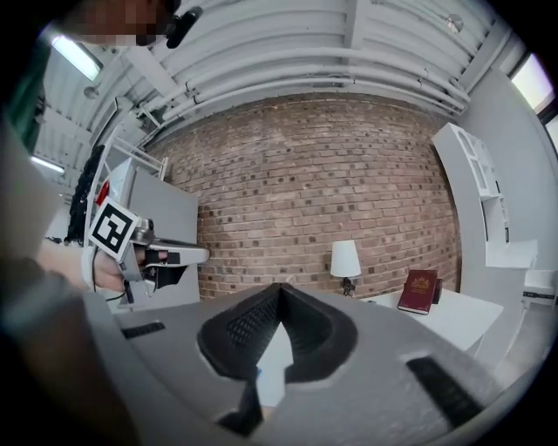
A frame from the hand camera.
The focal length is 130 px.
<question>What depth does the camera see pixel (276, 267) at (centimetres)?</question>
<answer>80.3</answer>
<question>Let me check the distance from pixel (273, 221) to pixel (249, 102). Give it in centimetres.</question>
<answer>130.7</answer>
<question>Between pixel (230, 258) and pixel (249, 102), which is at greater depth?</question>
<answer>pixel (249, 102)</answer>
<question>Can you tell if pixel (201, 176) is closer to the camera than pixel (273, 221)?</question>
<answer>Nope</answer>
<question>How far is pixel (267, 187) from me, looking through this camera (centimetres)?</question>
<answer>90.0</answer>
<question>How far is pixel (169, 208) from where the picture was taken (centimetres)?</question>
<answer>62.1</answer>
